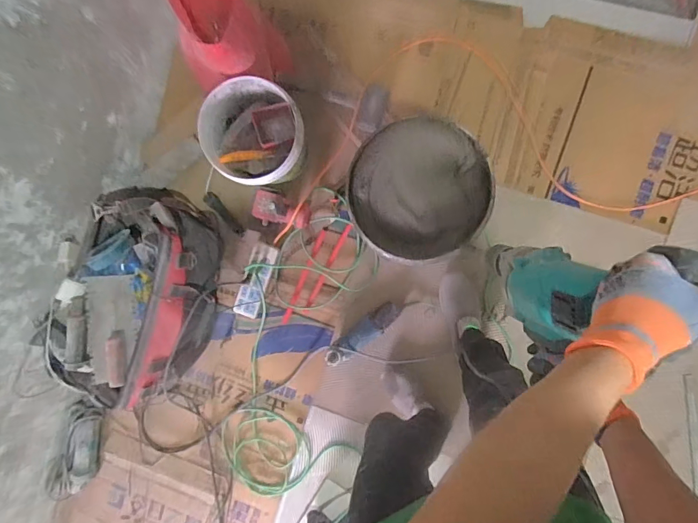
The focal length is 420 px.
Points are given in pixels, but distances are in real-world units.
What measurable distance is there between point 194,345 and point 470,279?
2.603 ft

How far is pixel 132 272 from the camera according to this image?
3.482 ft

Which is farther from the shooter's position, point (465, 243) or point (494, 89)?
point (494, 89)

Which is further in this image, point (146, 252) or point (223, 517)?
point (223, 517)

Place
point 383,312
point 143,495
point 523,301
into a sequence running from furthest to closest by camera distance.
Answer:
point 143,495
point 383,312
point 523,301

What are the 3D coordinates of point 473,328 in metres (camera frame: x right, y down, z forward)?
(0.325, 0.177, 1.076)

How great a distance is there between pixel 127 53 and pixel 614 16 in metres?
1.25

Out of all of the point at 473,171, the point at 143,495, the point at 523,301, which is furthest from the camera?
the point at 143,495

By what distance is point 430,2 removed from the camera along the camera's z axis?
115.8 centimetres

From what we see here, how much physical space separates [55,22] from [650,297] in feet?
3.76

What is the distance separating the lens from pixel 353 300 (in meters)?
1.22

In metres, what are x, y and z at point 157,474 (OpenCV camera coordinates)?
(-0.589, 0.661, 1.315)

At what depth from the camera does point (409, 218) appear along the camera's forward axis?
2.866 feet

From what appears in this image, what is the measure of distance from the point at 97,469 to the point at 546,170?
1612 millimetres

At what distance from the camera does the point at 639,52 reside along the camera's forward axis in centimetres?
108.2

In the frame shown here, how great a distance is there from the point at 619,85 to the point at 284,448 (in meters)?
1.39

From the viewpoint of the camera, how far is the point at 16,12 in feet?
2.73

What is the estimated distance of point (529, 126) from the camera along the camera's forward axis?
113.8 cm

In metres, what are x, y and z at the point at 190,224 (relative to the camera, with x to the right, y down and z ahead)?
(-0.429, -0.100, 1.171)

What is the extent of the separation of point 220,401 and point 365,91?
39.69 inches

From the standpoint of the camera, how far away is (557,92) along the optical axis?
44.07 inches

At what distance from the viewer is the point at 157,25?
44.85 inches

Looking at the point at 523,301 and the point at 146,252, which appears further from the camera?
the point at 146,252
